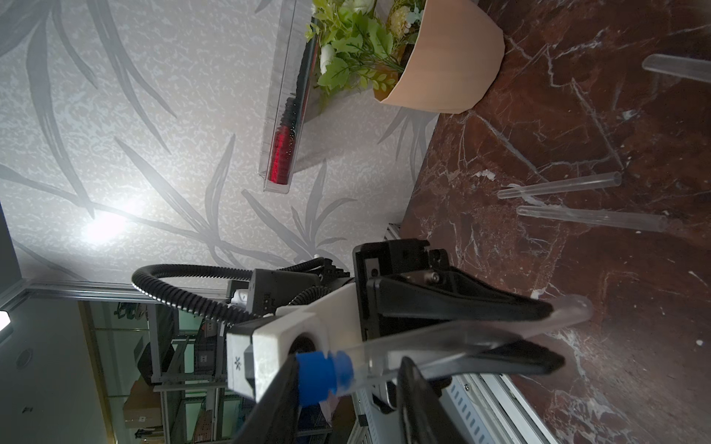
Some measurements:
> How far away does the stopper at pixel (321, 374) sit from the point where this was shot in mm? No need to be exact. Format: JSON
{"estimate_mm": 83}
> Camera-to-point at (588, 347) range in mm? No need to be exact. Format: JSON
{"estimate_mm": 286}
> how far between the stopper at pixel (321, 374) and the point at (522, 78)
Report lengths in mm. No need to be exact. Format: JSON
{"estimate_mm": 513}
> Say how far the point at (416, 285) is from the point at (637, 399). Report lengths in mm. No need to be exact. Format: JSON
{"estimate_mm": 297}
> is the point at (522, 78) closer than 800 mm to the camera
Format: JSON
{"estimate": true}
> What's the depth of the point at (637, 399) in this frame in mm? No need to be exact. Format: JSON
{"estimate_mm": 246}
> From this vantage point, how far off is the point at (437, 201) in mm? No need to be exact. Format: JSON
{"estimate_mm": 578}
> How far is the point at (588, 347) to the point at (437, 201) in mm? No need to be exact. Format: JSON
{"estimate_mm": 350}
